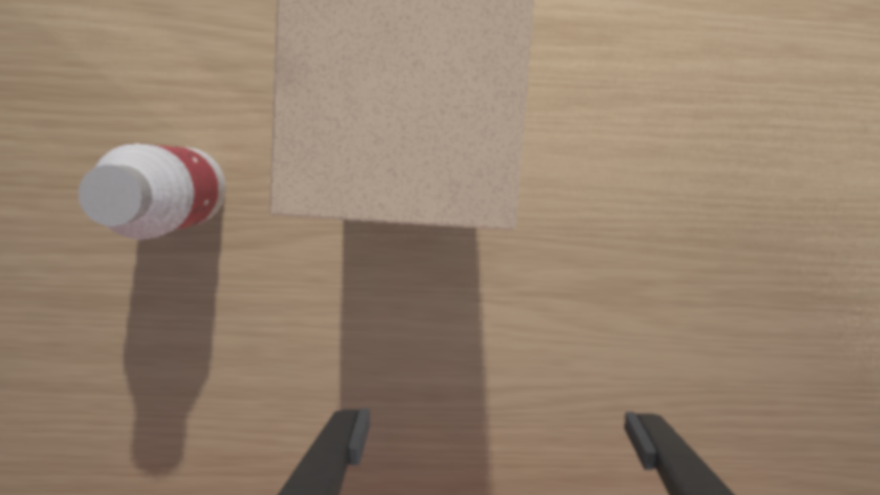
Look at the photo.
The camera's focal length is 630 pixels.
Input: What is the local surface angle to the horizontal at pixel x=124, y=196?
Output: 0 deg
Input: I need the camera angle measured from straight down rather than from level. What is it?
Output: 8 deg
